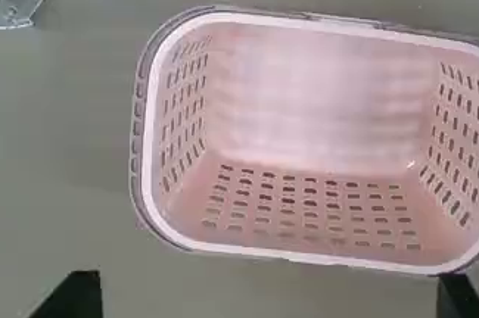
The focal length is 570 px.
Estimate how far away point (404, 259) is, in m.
0.473
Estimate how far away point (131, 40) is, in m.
0.595
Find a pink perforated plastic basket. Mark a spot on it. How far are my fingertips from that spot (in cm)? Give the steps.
Where the fingertips would meet: pixel (272, 281), depth ~ 15.6 cm
Pink perforated plastic basket: pixel (327, 150), depth ~ 61.6 cm
Forward = object depth - fingertip depth = 61.6 - 15.6 = 46.0 cm
Right of the fingertips ~ 3.5 cm
Down from the fingertips ~ 0.8 cm
Straight-line distance = sqrt(forward**2 + right**2 + down**2) = sqrt(46.0**2 + 3.5**2 + 0.8**2) = 46.1 cm
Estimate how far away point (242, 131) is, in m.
0.611
